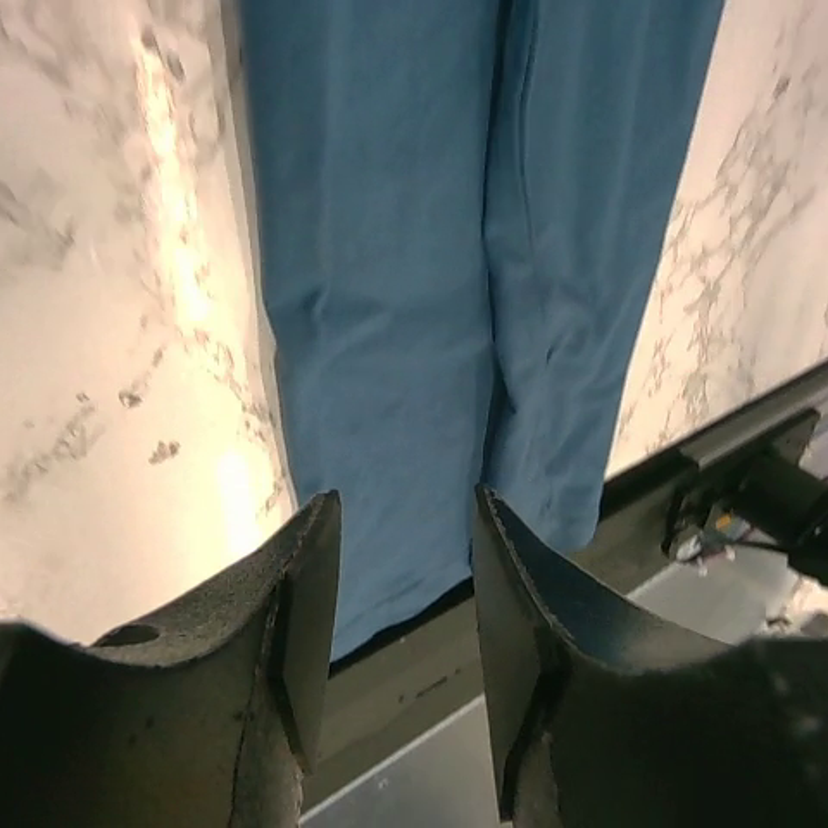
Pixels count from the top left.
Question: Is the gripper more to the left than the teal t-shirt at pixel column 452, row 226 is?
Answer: yes

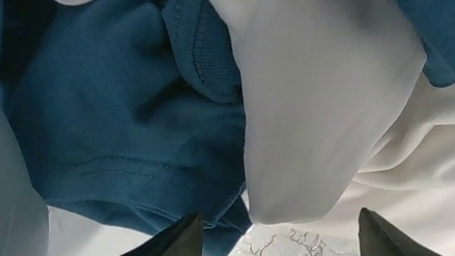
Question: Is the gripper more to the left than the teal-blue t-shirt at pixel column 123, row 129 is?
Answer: no

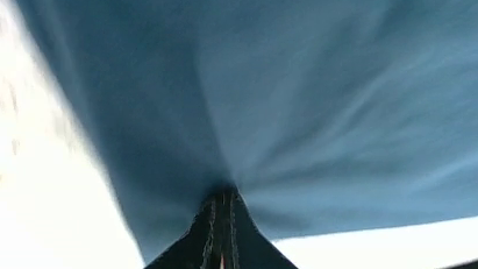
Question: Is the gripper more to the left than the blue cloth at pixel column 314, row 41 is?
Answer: yes

